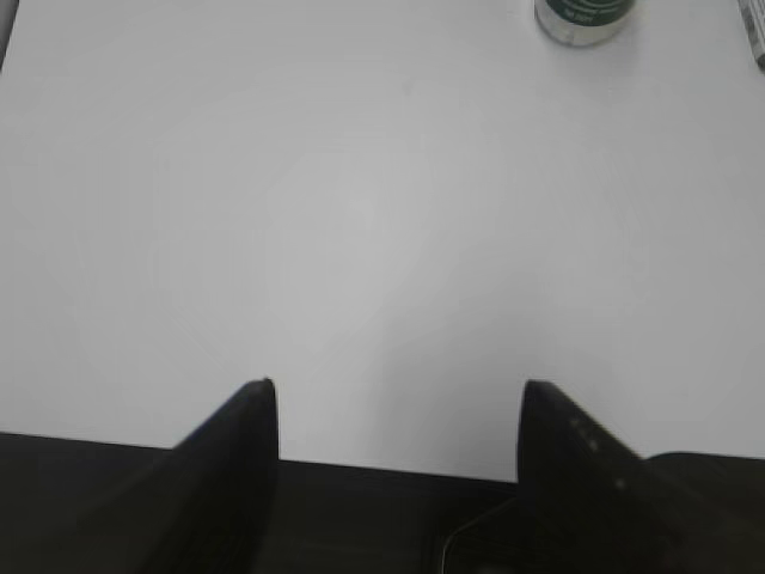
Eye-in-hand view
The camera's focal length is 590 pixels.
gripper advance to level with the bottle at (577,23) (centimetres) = 28.4
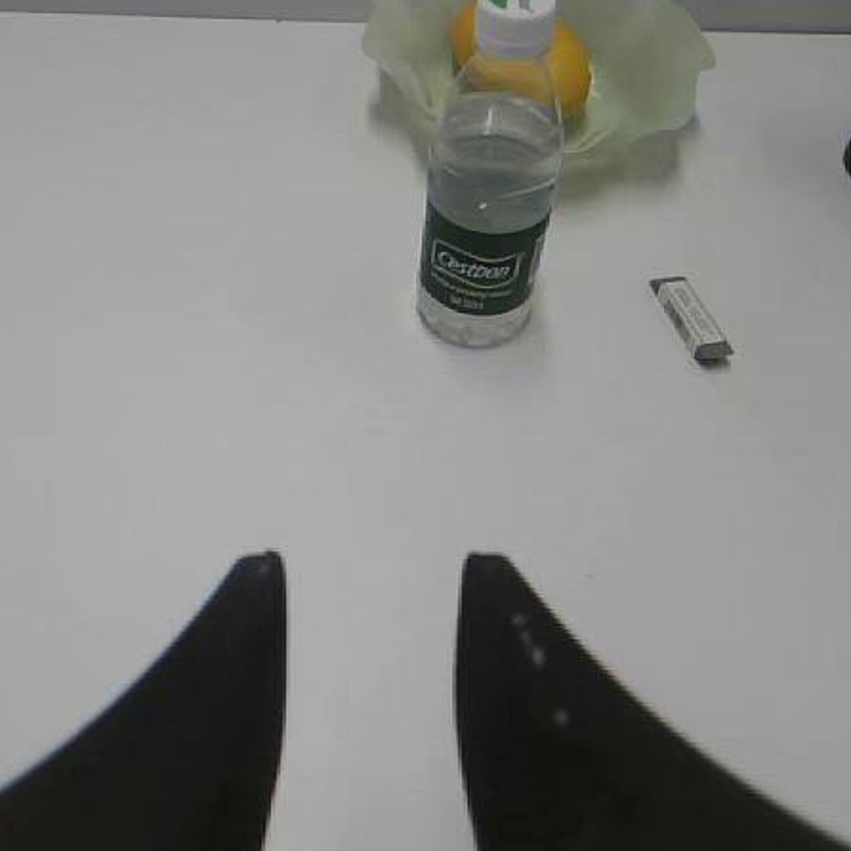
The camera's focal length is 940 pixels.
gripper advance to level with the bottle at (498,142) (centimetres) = 30.3
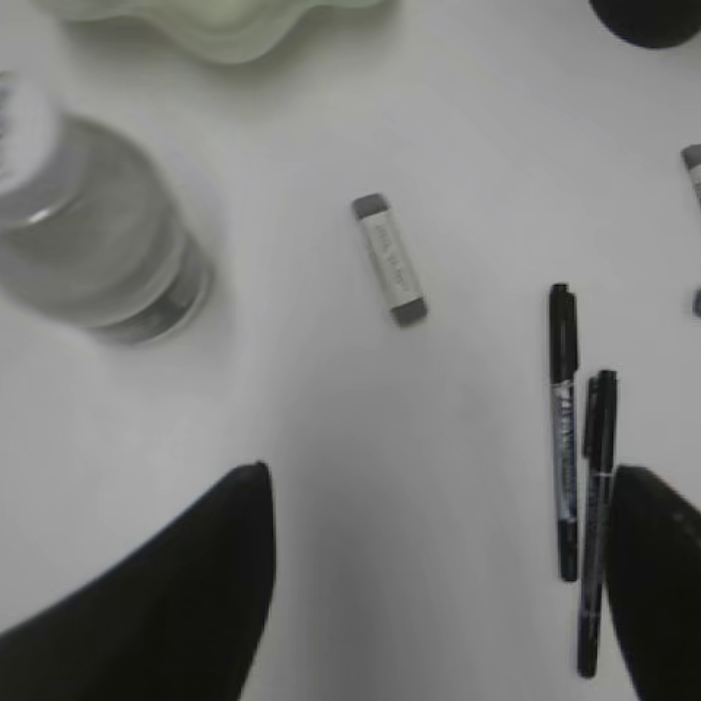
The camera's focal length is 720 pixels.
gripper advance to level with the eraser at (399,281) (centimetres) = 22.2
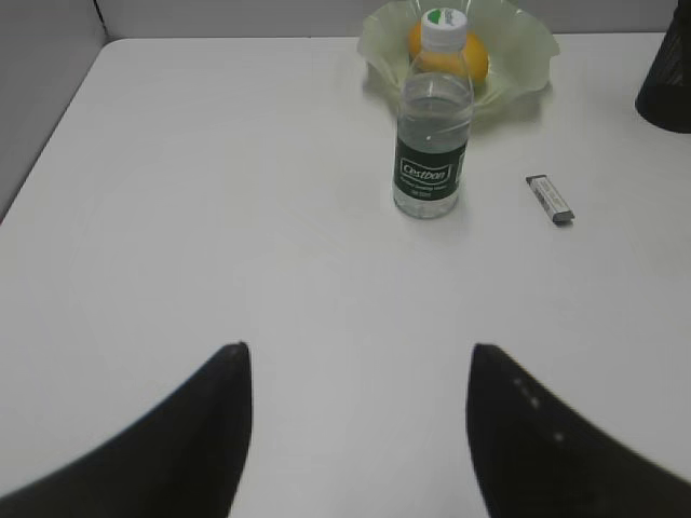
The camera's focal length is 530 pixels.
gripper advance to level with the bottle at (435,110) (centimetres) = 30.3
